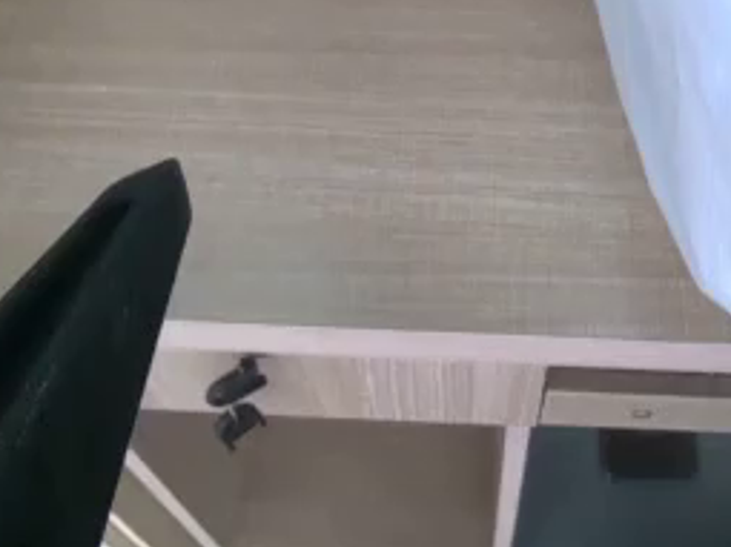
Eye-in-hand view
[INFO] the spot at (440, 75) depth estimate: 47.7 cm.
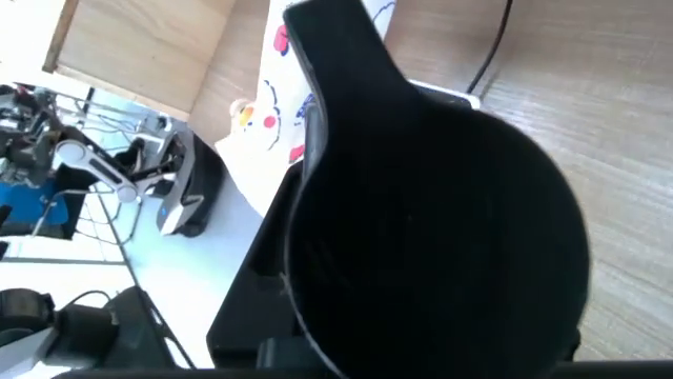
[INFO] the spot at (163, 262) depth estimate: 216.7 cm.
